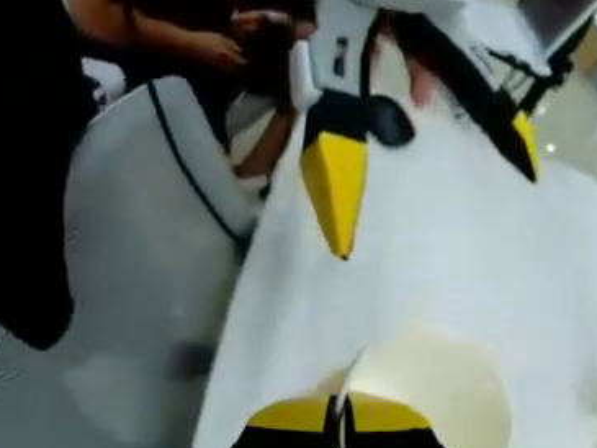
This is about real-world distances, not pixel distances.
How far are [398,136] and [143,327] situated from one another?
0.37 m

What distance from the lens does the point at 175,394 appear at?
0.25 m

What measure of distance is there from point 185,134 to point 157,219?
0.07m

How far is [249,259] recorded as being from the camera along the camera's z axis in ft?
1.04

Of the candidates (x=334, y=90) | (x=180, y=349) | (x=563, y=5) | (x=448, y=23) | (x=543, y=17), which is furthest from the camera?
(x=543, y=17)

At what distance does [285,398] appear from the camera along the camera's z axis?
250mm

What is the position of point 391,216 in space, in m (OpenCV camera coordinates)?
(0.101, -0.008, 0.370)

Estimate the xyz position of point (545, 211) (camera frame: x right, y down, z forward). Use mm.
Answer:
(360, -23, 418)

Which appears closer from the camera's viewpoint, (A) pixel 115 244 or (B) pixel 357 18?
(B) pixel 357 18

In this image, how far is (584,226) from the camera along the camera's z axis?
1.370ft

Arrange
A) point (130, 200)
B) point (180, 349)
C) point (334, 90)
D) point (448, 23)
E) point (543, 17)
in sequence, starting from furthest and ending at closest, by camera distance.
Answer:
point (543, 17)
point (180, 349)
point (130, 200)
point (448, 23)
point (334, 90)

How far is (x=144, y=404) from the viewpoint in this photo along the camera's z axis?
0.22 meters

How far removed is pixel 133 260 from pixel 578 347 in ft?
1.53

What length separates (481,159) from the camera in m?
0.46

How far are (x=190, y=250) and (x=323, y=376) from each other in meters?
0.15

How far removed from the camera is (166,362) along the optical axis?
0.25 meters

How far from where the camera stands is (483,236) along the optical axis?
0.37 m

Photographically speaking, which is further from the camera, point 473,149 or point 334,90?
point 473,149

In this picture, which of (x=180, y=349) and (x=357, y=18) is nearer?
(x=357, y=18)

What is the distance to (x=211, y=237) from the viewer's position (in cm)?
29.4

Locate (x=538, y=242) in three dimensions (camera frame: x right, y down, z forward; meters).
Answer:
(0.316, 0.022, 0.381)

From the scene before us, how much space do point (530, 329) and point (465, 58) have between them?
11.58 inches

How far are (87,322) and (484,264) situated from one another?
38.0cm
